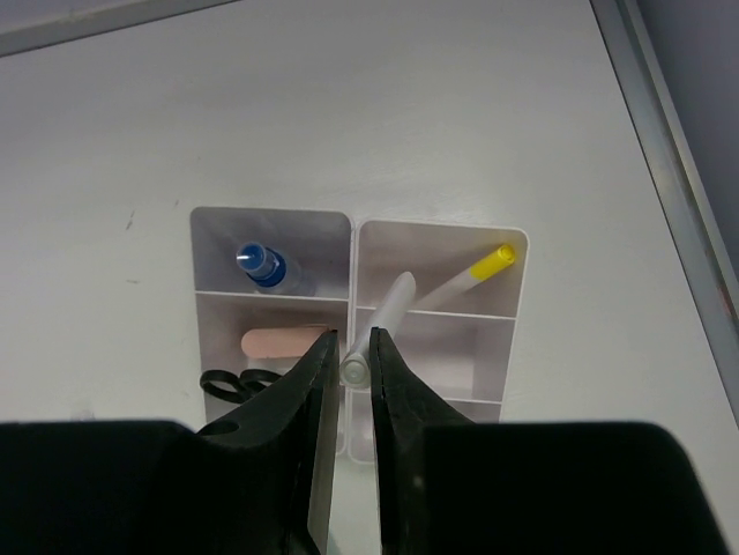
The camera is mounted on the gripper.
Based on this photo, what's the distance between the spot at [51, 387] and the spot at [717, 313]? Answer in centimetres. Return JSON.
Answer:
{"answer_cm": 55.1}
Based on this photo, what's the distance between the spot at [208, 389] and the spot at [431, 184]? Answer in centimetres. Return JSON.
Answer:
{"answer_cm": 23.8}
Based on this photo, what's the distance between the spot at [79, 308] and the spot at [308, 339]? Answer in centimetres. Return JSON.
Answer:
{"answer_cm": 21.3}
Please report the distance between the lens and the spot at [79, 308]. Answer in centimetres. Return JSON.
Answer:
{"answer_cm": 38.4}
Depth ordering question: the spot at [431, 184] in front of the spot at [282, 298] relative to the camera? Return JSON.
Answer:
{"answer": false}
